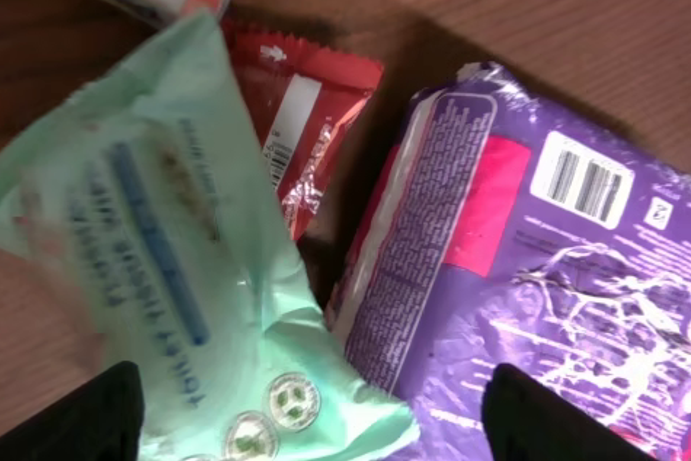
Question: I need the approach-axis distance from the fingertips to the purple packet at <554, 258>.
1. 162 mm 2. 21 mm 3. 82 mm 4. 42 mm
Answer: 4

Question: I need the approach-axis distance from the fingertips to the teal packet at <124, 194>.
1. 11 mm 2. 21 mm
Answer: 2

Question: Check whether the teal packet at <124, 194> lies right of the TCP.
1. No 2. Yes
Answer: 1

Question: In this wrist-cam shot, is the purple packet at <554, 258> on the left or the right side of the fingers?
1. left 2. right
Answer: 2

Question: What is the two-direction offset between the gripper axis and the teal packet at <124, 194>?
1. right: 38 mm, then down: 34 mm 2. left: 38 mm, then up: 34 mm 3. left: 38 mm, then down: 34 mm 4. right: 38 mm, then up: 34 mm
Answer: 2

